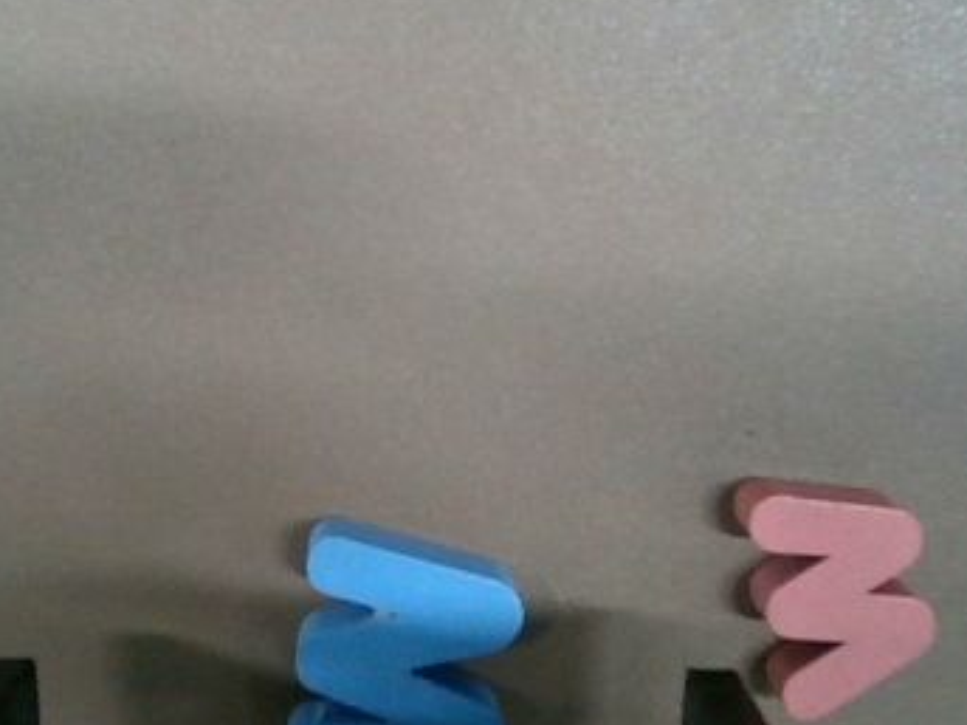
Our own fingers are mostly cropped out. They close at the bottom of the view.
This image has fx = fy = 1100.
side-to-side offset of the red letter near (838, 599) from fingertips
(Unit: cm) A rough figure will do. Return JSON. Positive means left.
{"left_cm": -7}
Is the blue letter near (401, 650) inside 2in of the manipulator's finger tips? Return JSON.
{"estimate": true}
